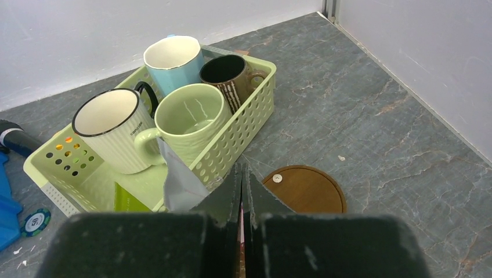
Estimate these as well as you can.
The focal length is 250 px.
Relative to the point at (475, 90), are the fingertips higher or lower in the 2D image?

lower

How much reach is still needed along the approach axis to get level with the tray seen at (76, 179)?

~11 centimeters

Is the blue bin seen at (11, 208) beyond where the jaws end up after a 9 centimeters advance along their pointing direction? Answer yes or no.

no

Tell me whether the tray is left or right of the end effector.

left

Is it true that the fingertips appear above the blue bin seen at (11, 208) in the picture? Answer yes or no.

yes

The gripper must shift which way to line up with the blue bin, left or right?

left

